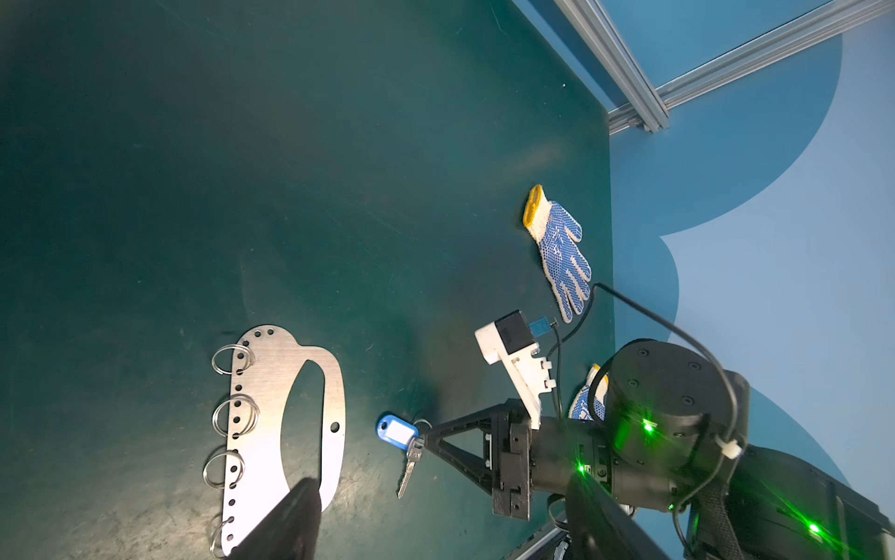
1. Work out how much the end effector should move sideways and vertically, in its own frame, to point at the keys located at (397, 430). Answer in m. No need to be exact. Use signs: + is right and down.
(-0.04, 0.14)
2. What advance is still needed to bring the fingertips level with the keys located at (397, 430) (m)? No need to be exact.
0.16
